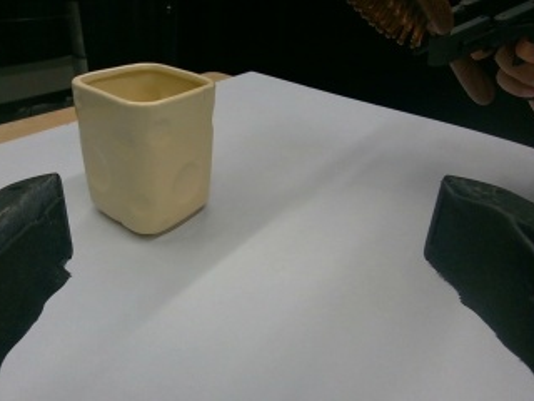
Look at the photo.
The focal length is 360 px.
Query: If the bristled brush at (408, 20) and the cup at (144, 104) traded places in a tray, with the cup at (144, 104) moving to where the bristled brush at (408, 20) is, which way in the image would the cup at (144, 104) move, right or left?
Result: right
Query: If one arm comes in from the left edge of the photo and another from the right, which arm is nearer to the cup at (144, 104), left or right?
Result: left
